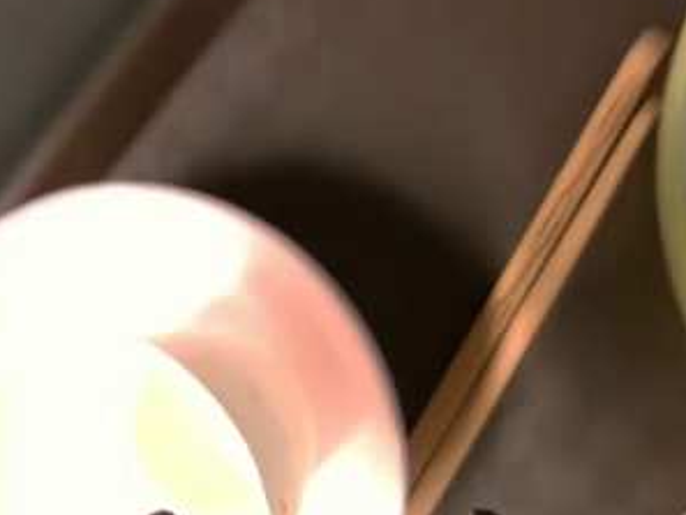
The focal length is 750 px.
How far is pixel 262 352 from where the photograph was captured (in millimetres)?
146

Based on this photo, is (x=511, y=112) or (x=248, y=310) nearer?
(x=248, y=310)

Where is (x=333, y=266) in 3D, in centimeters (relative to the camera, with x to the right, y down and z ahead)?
(-0.3, 0.3, 19.6)

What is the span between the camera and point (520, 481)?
0.191 meters

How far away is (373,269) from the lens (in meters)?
0.195

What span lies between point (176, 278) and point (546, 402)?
0.325 ft

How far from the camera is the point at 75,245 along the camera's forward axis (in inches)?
6.11

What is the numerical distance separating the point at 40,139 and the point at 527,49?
5.03 inches

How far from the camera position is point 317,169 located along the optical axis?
19.6cm

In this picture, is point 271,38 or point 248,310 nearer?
point 248,310

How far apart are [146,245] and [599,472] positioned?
12.4 cm

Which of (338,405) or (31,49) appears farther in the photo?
(31,49)

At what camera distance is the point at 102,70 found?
196mm

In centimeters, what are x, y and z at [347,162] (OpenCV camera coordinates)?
(0.1, -2.4, 19.5)

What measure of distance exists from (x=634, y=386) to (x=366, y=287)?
2.79 inches

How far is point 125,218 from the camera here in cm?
15.4

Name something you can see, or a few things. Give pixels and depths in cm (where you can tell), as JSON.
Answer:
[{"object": "chopsticks", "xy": [541, 285], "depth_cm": 18.7}, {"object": "cup", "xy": [45, 502]}]

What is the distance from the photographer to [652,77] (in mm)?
182
